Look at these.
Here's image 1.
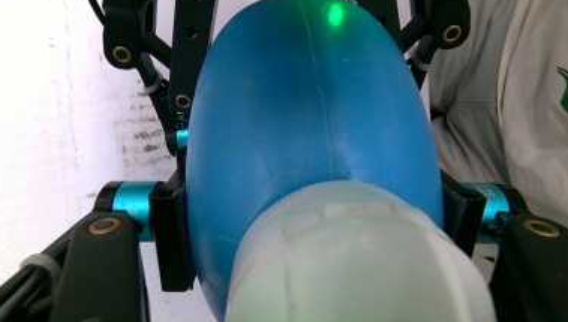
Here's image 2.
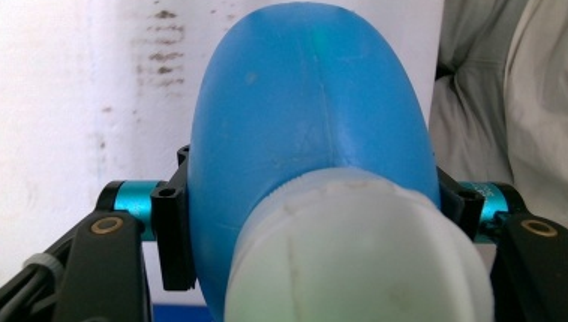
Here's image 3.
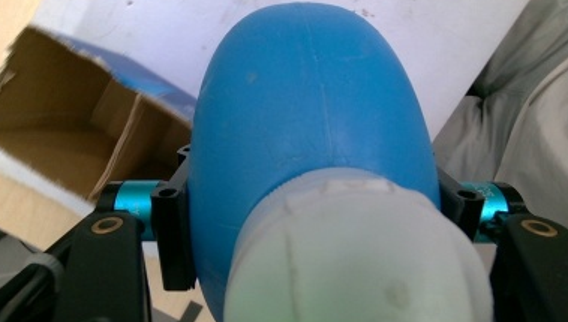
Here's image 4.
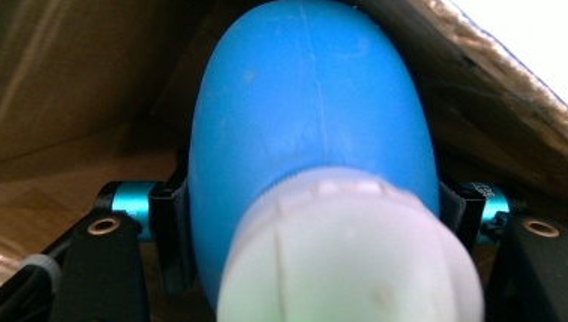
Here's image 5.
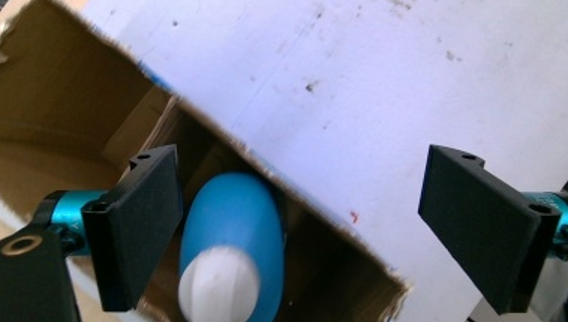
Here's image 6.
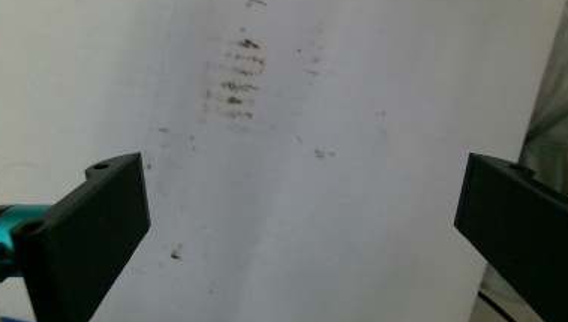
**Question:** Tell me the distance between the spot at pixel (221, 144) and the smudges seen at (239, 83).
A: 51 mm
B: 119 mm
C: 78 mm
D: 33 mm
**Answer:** A

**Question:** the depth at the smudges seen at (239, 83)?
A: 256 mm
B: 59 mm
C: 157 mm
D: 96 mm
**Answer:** A

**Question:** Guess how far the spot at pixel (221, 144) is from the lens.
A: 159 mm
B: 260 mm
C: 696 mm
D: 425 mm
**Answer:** B

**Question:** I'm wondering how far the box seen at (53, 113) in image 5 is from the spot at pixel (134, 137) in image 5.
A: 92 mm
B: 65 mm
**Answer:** A

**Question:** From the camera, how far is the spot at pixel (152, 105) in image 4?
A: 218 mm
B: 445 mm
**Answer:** A

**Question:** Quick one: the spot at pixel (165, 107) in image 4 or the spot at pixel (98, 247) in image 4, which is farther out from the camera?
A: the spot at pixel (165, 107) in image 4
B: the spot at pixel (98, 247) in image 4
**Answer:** A

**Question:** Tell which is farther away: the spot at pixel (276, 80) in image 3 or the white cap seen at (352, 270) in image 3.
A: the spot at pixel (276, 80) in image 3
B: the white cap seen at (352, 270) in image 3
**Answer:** A

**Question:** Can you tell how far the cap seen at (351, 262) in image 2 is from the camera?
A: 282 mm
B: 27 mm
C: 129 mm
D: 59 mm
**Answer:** D

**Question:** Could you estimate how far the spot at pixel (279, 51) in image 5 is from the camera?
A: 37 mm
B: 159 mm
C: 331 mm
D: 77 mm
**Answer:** C

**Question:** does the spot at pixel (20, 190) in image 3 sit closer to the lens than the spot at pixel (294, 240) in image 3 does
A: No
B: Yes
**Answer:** A

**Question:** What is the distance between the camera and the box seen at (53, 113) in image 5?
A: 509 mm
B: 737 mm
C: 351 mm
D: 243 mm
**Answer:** D

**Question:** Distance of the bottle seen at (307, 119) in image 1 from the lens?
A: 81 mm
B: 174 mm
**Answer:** A

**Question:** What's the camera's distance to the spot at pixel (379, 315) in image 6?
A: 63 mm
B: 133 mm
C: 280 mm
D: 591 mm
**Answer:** C

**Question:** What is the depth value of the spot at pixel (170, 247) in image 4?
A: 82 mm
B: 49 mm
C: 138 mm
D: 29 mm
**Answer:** A

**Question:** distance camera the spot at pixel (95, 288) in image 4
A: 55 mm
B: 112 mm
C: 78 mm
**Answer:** A

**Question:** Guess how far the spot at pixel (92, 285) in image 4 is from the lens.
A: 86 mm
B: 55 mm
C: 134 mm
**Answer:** B

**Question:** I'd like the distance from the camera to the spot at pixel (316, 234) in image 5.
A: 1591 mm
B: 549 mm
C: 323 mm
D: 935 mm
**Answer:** C

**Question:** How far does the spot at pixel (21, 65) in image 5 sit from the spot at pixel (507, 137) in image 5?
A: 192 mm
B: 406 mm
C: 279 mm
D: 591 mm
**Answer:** B

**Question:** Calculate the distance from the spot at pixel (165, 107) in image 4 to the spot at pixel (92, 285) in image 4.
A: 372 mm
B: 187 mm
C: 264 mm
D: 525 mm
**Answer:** B

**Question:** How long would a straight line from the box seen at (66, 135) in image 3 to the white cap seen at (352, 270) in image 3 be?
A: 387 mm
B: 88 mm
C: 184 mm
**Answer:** A

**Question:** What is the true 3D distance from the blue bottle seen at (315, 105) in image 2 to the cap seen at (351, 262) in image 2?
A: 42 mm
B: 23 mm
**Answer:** A

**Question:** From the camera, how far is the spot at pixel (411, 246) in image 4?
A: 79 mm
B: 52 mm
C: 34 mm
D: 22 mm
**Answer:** B

